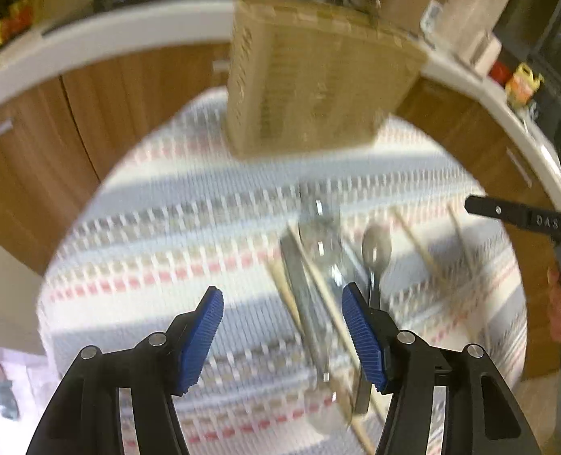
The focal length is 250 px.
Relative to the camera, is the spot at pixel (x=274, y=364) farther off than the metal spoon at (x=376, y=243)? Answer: nope
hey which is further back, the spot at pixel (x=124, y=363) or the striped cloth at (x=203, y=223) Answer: the striped cloth at (x=203, y=223)
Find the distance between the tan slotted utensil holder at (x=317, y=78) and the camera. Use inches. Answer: 7 inches
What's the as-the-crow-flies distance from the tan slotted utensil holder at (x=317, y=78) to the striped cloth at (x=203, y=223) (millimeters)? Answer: 150 millimeters
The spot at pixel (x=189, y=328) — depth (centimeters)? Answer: 8 centimeters
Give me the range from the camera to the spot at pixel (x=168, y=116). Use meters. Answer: 0.35 meters
